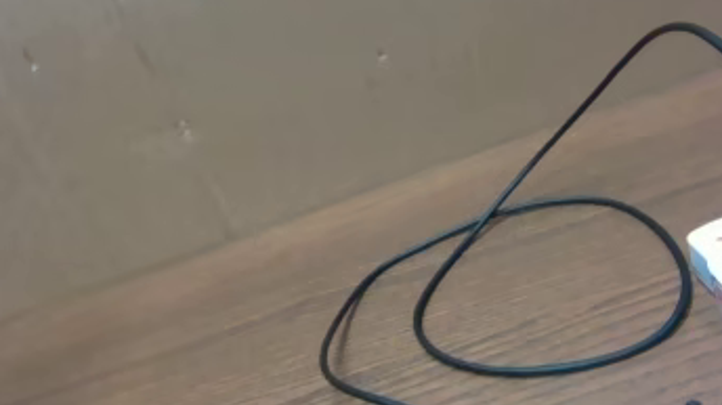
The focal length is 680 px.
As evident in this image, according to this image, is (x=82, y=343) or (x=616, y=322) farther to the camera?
(x=82, y=343)

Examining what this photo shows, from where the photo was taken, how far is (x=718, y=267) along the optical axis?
1.042 ft

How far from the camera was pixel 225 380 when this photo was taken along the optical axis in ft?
1.491

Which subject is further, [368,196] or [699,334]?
[368,196]

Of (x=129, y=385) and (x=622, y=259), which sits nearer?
(x=622, y=259)

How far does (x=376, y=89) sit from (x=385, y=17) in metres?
0.062

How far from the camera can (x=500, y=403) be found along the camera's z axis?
0.347 metres

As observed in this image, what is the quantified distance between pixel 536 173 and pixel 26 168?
1.526 ft

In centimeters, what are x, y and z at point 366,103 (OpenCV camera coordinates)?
(0.3, -8.8, 60.9)

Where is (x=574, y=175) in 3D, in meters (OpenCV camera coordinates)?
(0.159, -0.020, 0.522)

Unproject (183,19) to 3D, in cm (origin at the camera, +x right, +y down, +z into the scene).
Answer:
(-15.3, -15.7, 57.8)

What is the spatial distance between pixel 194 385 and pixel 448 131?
0.313 m

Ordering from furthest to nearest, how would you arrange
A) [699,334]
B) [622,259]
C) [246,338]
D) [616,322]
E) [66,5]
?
[66,5] > [246,338] > [622,259] > [616,322] > [699,334]

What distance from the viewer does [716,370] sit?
0.317 m

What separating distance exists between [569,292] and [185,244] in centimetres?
39.3

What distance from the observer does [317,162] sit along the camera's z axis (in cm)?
63.1

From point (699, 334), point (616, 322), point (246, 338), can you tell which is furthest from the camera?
point (246, 338)

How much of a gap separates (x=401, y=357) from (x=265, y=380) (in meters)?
0.094

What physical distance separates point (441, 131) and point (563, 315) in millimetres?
268

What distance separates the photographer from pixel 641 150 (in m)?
0.519

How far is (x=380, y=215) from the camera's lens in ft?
1.919

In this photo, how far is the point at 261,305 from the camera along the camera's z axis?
526 mm

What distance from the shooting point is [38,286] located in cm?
68.2
